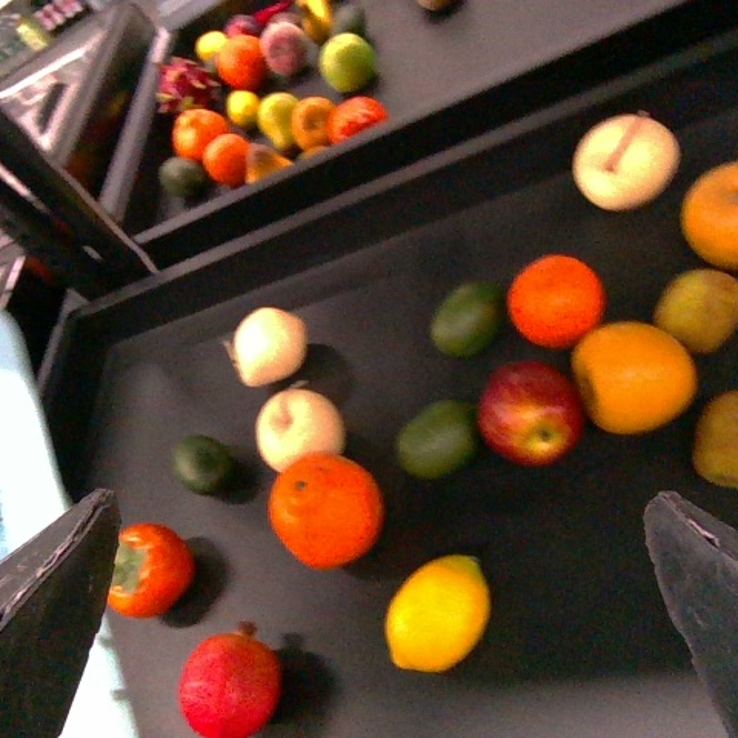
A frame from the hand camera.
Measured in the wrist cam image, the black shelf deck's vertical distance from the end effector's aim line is 0.31 m down.
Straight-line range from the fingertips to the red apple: 0.39 m.
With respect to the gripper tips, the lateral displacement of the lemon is 0.07 m right.
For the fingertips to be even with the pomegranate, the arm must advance 0.20 m.
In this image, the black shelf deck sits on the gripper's right.
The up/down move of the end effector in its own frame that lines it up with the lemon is 0.29 m down.
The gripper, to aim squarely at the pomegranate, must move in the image down.
